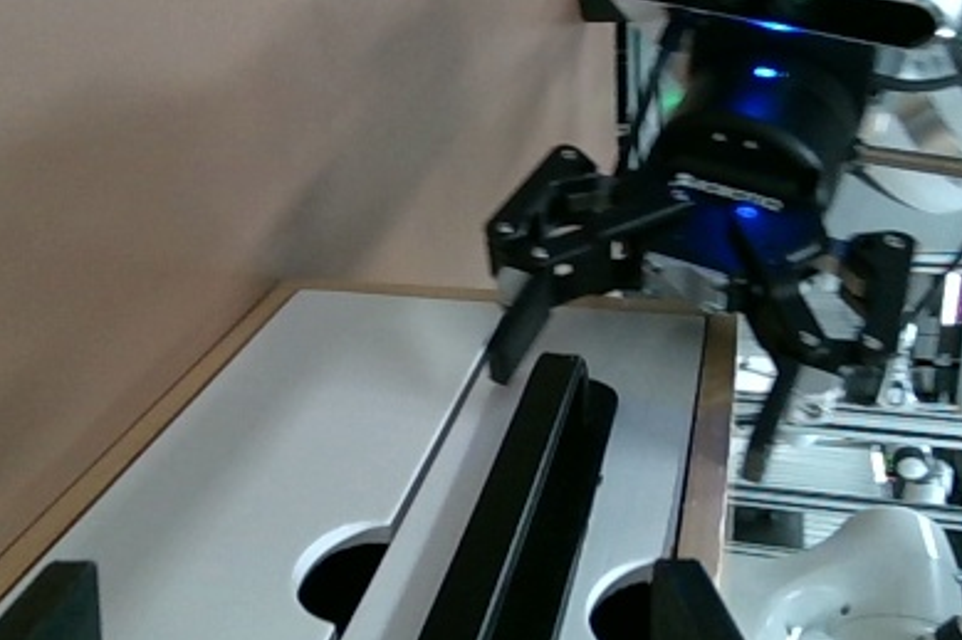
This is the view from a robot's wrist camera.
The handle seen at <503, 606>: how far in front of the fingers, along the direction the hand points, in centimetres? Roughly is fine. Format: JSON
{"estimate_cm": 9}
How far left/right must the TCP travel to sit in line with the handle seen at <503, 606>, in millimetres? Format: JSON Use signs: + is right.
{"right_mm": 28}
